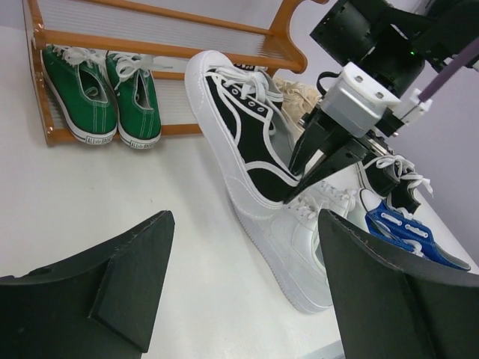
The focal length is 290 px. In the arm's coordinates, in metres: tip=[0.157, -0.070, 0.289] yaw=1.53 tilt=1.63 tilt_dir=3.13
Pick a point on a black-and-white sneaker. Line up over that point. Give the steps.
Black-and-white sneaker: at (233, 110)
Spot straight below the gripper: (151, 348)
Offset right in the picture: about 0.016 m
Offset up in the picture: about 0.218 m
Picture right, in the arm's axes = (cos(yaw), sin(yaw)) = (cos(1.53), sin(1.53)) = (0.041, 0.999)
Picture up, in the arm's axes = (-sin(yaw), cos(yaw)) = (-0.999, 0.041)
Move = offset right * picture right + offset up * picture up = 0.016 * (0.041, 0.999) + 0.218 * (-0.999, 0.041) = (-0.217, 0.025) m
Goal = tip + move = (0.157, -0.070) + (-0.217, 0.025) = (-0.060, -0.045) m
Distance to move = sqrt((-0.217)^2 + 0.025^2) = 0.218 m
Lined up before the move (within 0.02 m)? 0.218 >= 0.02, so no
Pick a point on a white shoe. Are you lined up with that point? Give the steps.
White shoe: at (285, 237)
Spot straight below the gripper: (151, 348)
Offset right in the picture: about 0.152 m
Offset up in the picture: about 0.150 m
Picture right, in the arm's axes = (cos(yaw), sin(yaw)) = (cos(1.53), sin(1.53)) = (0.041, 0.999)
Picture up, in the arm's axes = (-sin(yaw), cos(yaw)) = (-0.999, 0.041)
Move = offset right * picture right + offset up * picture up = 0.152 * (0.041, 0.999) + 0.150 * (-0.999, 0.041) = (-0.144, 0.158) m
Goal = tip + move = (0.157, -0.070) + (-0.144, 0.158) = (0.013, 0.088) m
Distance to move = sqrt((-0.144)^2 + 0.158^2) = 0.214 m
Lined up (within 0.02 m)? 0.214 >= 0.02, so no
